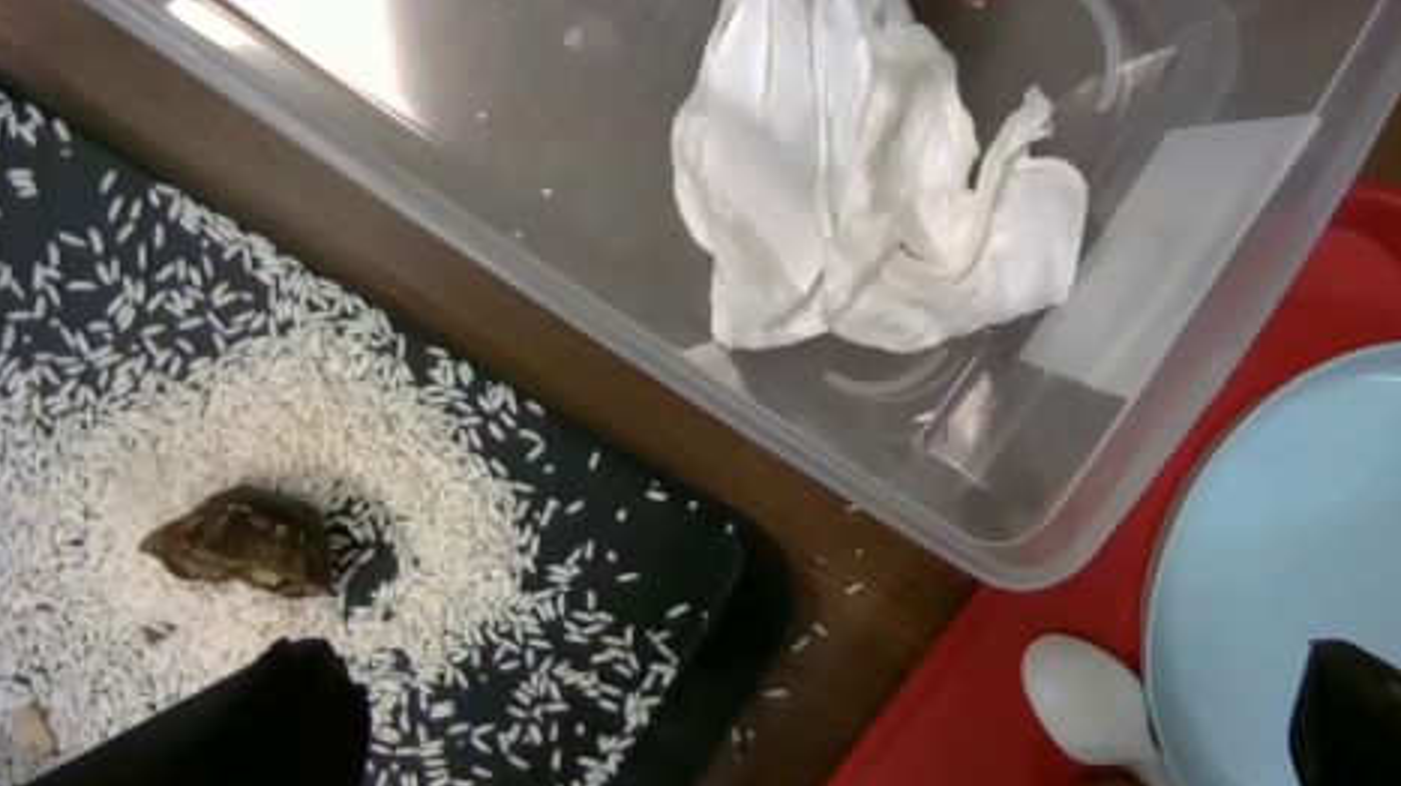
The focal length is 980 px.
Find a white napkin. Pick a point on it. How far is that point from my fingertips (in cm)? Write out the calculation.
Where the fingertips would meet: pixel (819, 693), depth ≈ 9.5 cm
White napkin: pixel (874, 178), depth ≈ 27.2 cm
Ahead = object depth − fingertip depth = 27.2 − 9.5 = 17.7 cm
Right of the fingertips ≈ 1.4 cm
Down from the fingertips ≈ -8.1 cm
Distance = √(ahead² + right² + down²) = √(17.7² + 1.4² + (-8.1)²) = 19.5 cm
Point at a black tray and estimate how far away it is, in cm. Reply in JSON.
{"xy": [622, 589], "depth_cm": 29.1}
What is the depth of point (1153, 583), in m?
0.32
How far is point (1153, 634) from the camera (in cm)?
31.4
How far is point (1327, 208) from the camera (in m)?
0.21
